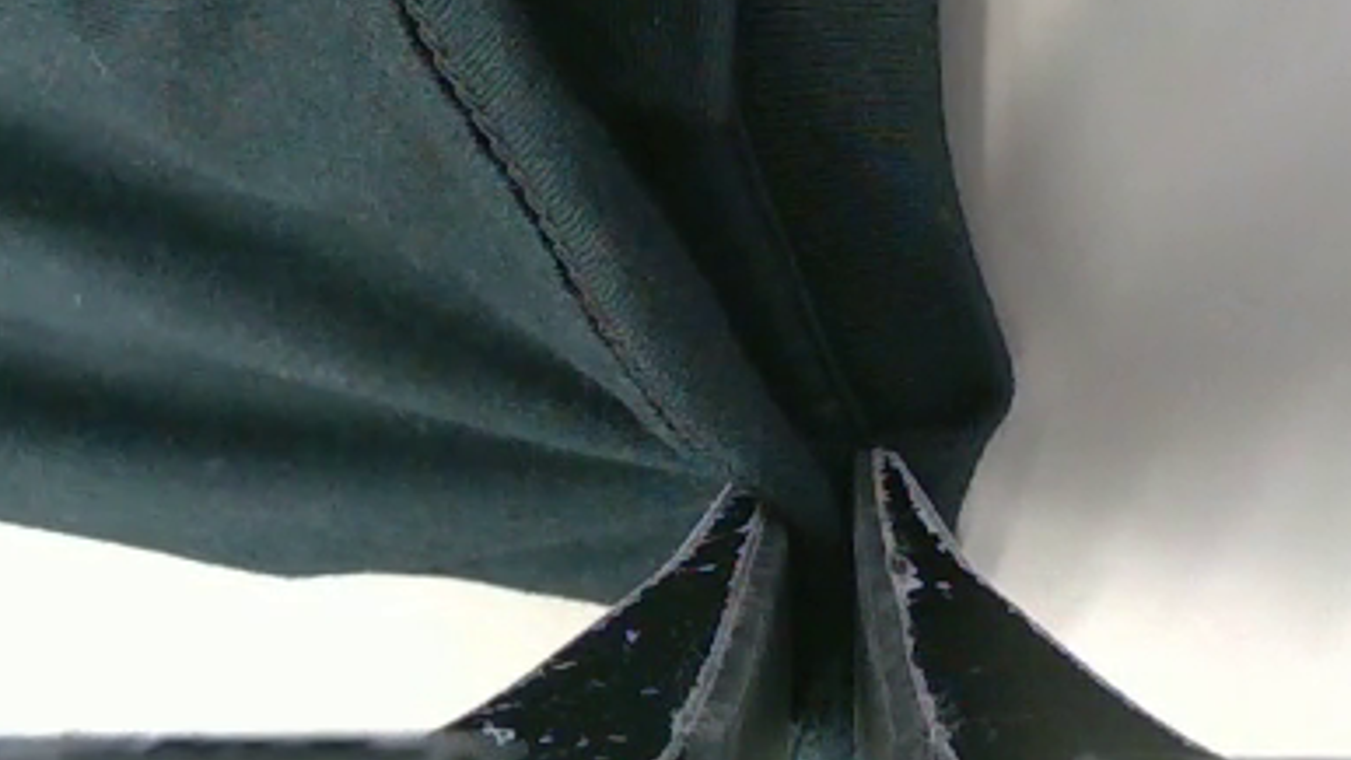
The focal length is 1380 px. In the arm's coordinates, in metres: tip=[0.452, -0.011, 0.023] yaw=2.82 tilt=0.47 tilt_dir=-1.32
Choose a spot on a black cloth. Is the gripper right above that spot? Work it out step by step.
Black cloth: pixel (341, 103)
Going straight down, the gripper lands at: (840, 441)
Offset right in the image ≈ -0.048 m
Offset up in the image ≈ 0.040 m
Image right, in the arm's axes = (cos(yaw), sin(yaw)) = (cos(2.82), sin(2.82)) = (-0.949, 0.316)
Image up, in the arm's axes = (-sin(yaw), cos(yaw)) = (-0.316, -0.949)
Move = offset right × image right + offset up × image up = -0.048 × (-0.949, 0.316) + 0.040 × (-0.316, -0.949) = (0.033, -0.053) m
Goal = tip + move = (0.452, -0.011) + (0.033, -0.053) = (0.485, -0.064) m
Distance to move = √(0.033² + (-0.053)²) = 0.062 m
Lined up (within 0.02 m)? 0.062 ≥ 0.02, so no
